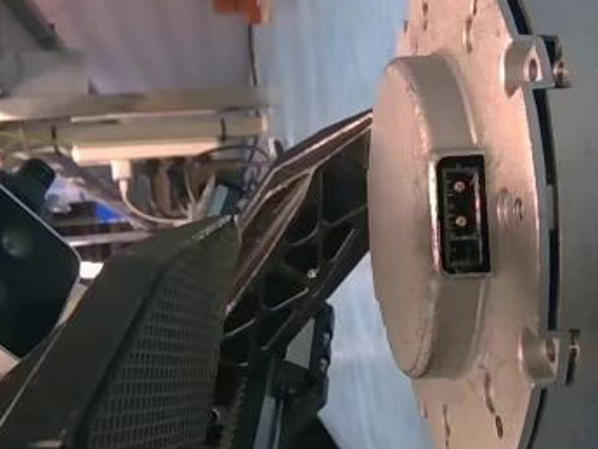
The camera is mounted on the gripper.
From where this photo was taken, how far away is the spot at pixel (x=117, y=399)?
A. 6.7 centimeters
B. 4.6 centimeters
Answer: A
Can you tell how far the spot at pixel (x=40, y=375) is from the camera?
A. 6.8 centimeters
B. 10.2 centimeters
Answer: A
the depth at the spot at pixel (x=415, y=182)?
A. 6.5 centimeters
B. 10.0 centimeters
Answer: B
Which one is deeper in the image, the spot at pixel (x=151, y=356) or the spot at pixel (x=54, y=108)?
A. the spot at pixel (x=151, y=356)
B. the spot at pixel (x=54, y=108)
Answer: B
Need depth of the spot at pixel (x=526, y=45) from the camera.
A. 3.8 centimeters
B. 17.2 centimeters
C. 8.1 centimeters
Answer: C
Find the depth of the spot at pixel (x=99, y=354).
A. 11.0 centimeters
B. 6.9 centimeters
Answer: B
